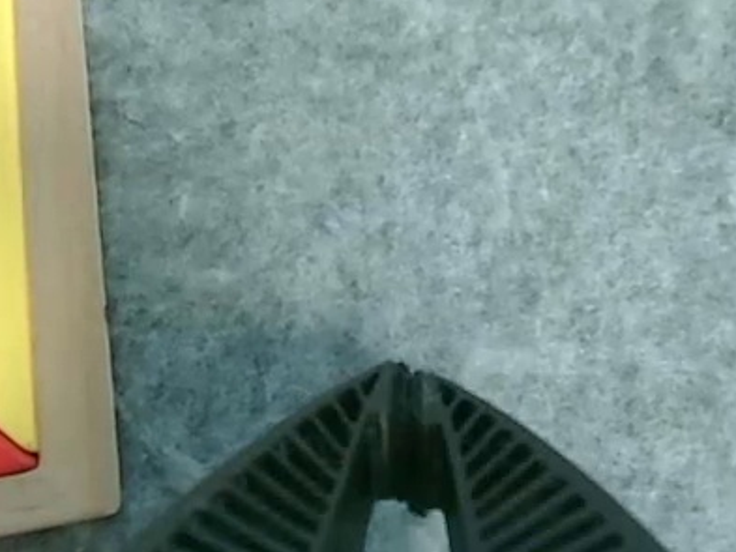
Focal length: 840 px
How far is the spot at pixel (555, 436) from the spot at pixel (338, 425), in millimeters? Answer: It's about 43mm.
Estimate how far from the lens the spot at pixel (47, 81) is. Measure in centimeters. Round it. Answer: The spot at pixel (47, 81) sits about 17cm away.
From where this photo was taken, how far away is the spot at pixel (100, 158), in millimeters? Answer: Somewhere near 173mm.
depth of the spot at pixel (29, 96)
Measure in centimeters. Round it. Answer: The depth is 17cm.
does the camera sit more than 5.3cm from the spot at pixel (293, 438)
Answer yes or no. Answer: yes
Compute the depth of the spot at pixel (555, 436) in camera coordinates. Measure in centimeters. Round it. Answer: Approximately 14cm.
